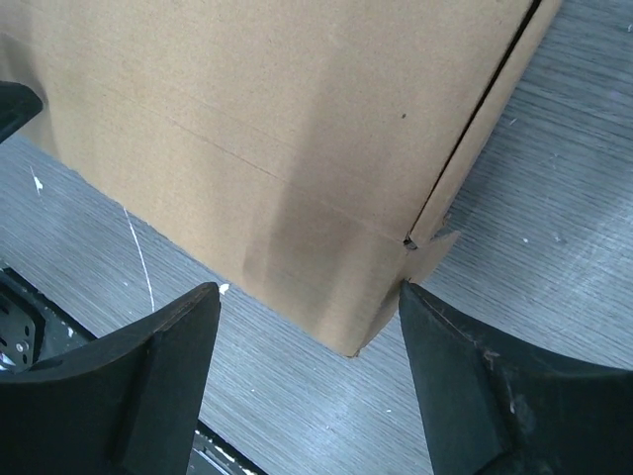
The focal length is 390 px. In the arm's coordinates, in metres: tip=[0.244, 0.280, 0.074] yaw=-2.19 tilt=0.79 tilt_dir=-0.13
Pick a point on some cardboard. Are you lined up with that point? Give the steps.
Cardboard: pixel (293, 139)
Spot straight below the gripper: (305, 288)
Gap right in the picture: about -0.002 m
Gap up in the picture: about 0.055 m
Picture right, in the arm's axes = (cos(yaw), sin(yaw)) = (cos(-2.19), sin(-2.19)) = (-0.580, -0.814)
Picture up, in the arm's axes = (-sin(yaw), cos(yaw)) = (0.814, -0.580)
Move = gap right * picture right + gap up * picture up = -0.002 * (-0.580, -0.814) + 0.055 * (0.814, -0.580) = (0.046, -0.030) m
Target = tip + move = (0.244, 0.280) + (0.046, -0.030) = (0.290, 0.250) m
Length of the move = sqrt(0.046^2 + (-0.030)^2) = 0.055 m
Lined up (within 0.02 m)? 0.055 >= 0.02, so no
